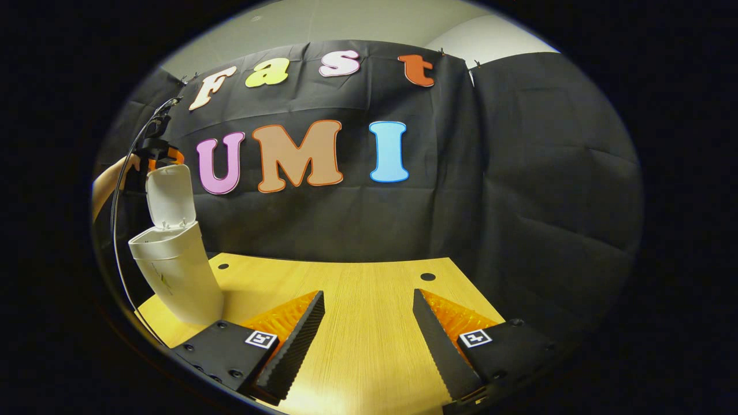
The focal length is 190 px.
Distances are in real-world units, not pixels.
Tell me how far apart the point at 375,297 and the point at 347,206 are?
1.360 feet

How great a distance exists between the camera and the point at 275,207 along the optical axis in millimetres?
725

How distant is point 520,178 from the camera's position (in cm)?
63.1

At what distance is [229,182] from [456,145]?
1.045m

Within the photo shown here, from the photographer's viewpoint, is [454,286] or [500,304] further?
[500,304]

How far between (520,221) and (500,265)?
258 mm

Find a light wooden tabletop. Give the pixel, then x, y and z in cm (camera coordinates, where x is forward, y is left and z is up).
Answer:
(358, 300), at (48.0, 3.0, -29.6)

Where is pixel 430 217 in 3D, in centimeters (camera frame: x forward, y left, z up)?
(79.9, -27.0, -4.2)

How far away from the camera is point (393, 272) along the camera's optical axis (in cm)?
65.0

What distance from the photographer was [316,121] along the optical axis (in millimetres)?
685

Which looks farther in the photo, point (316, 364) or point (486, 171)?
point (486, 171)

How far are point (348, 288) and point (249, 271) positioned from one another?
1.325 ft

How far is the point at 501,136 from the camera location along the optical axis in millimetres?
699

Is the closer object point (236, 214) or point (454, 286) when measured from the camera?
point (454, 286)

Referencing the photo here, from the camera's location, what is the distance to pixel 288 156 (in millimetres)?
694

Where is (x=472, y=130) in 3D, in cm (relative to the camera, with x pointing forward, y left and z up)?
(76.6, -50.4, 44.3)

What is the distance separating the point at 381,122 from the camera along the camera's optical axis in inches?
28.30

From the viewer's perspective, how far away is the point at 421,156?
75.9cm
